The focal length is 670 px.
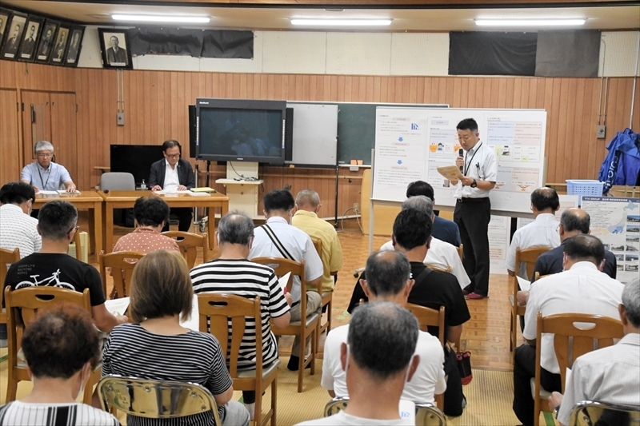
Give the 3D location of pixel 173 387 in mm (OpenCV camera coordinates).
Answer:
(-502, 596, 2295)

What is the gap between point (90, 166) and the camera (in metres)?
11.4

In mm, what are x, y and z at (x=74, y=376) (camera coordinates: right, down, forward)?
(-669, 448, 1834)

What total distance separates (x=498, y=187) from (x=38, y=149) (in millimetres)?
5085

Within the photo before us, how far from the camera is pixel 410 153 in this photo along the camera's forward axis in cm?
723

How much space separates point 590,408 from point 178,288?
1500 mm

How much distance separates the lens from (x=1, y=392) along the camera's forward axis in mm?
4254

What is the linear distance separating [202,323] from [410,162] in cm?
445

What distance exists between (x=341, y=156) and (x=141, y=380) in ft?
28.1

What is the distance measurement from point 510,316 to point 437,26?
5.37m

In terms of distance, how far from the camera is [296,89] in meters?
10.9

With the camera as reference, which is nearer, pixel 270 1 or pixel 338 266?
pixel 338 266

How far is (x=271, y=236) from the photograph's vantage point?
434 centimetres

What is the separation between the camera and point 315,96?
10875mm

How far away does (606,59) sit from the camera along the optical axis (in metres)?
10.0

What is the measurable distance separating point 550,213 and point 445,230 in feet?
2.66

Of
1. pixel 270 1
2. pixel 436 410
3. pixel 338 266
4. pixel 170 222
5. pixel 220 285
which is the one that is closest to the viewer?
pixel 436 410

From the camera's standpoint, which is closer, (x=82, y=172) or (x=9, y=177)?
(x=9, y=177)

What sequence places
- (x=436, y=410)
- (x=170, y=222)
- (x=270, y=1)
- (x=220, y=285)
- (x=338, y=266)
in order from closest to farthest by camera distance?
(x=436, y=410) → (x=220, y=285) → (x=338, y=266) → (x=270, y=1) → (x=170, y=222)

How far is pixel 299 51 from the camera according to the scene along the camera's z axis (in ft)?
35.6

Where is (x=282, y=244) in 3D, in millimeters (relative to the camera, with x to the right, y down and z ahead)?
(-240, 201, 4336)

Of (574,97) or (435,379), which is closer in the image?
(435,379)

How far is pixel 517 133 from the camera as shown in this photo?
22.7 feet
